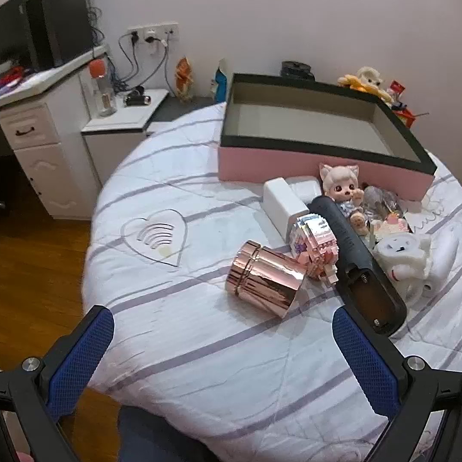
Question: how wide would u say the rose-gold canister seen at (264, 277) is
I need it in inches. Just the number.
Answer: 2.0

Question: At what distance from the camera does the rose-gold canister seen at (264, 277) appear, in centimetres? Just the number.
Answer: 18.5

